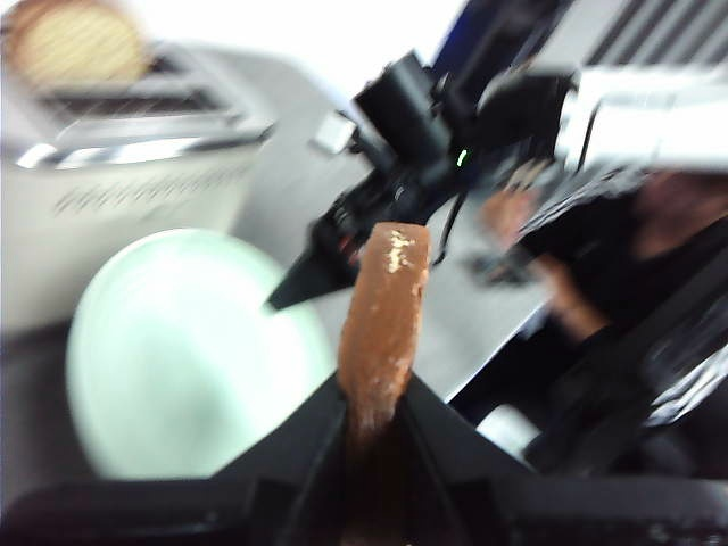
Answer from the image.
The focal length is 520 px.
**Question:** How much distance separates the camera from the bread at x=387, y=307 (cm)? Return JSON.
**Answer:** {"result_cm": 11.1}

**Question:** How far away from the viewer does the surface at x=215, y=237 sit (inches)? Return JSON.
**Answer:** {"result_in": 18.1}

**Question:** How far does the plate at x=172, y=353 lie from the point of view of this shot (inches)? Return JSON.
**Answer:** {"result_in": 16.3}

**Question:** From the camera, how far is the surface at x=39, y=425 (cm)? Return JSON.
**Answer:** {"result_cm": 37.2}

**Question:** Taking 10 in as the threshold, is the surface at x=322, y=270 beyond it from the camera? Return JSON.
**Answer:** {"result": true}

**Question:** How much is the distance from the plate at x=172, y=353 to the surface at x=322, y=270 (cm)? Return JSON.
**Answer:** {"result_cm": 13.9}

